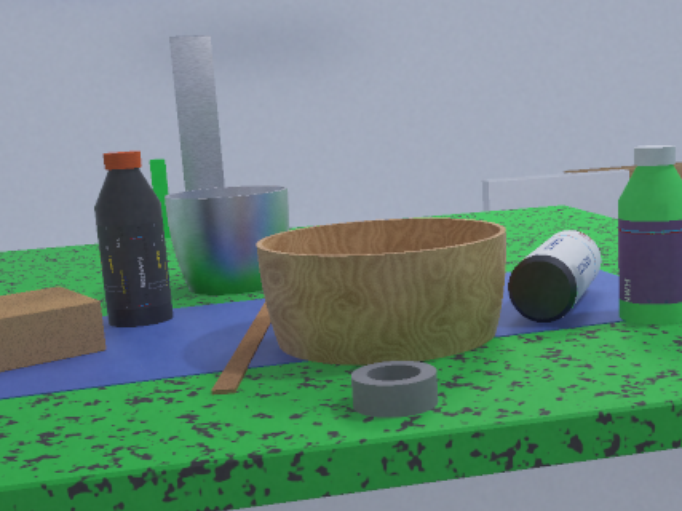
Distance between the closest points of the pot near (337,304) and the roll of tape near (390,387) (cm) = 5.2
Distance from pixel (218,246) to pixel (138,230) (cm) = 12.1
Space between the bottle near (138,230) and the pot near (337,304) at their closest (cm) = 11.9
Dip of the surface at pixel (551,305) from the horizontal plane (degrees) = 89
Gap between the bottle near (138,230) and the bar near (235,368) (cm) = 7.6
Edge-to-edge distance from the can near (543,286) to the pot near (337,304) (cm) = 0.8
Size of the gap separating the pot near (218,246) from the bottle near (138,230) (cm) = 6.6
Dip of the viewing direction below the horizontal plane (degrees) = 9
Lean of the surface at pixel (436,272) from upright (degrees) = 2
